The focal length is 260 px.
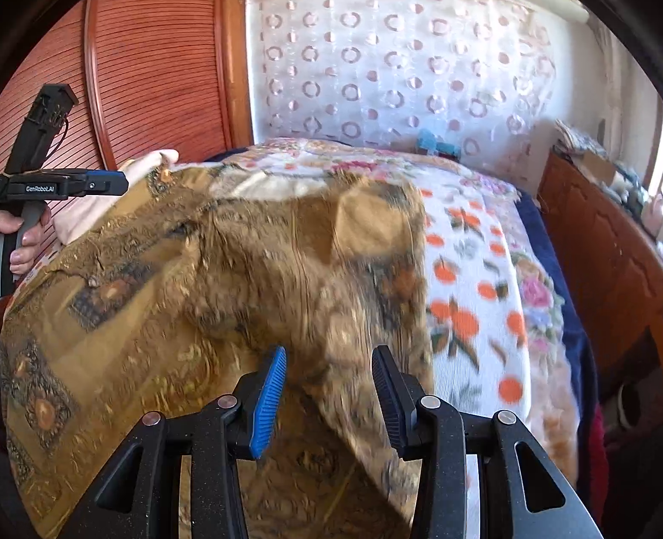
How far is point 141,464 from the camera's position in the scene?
4.2 centimetres

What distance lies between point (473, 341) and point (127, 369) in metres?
0.252

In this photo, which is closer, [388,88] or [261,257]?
[261,257]

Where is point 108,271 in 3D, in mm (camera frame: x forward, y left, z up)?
(213, 241, 3)

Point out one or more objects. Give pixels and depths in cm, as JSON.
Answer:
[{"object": "orange-printed sheet", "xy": [471, 294], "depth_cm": 19.5}]

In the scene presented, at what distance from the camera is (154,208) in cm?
30.4

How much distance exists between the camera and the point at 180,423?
0.065 m

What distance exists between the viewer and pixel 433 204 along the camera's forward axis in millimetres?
299

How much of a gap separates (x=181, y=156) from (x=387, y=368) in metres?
1.188

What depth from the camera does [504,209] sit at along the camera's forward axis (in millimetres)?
856

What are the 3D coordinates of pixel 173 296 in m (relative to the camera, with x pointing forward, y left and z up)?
(0.186, 0.126, -0.020)

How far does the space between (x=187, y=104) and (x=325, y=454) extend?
1256mm

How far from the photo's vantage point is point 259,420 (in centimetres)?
7.0

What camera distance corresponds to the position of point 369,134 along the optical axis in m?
1.807

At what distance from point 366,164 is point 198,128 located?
0.778m

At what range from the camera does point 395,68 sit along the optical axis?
141.3 centimetres

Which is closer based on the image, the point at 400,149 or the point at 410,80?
the point at 410,80

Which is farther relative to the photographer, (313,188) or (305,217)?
(313,188)
